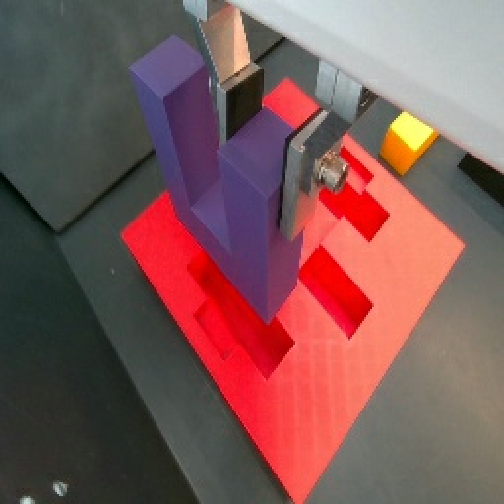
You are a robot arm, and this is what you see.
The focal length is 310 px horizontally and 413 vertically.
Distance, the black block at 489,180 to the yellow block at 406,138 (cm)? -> 10.8 cm
